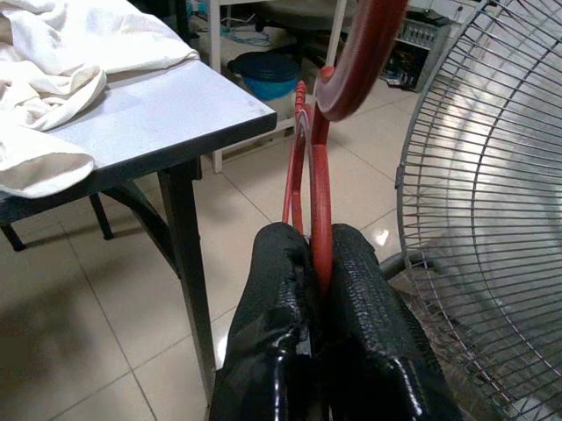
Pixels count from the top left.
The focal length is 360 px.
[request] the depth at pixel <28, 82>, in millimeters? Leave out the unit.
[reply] 244
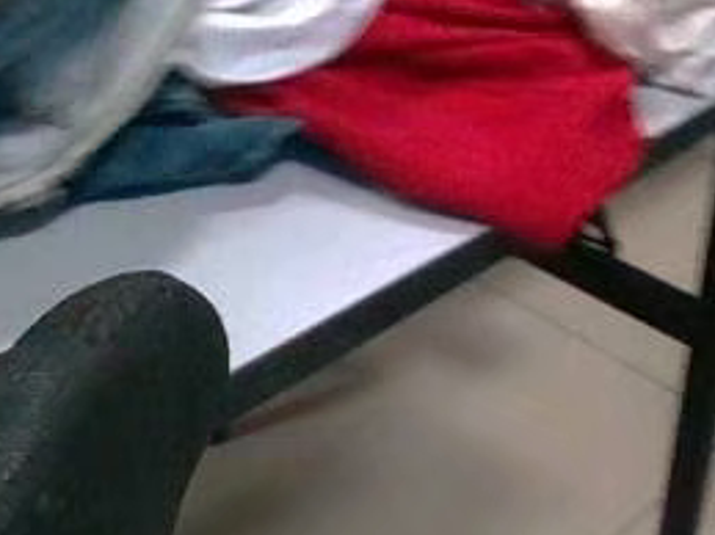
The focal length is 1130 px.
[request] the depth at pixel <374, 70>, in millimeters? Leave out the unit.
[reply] 419
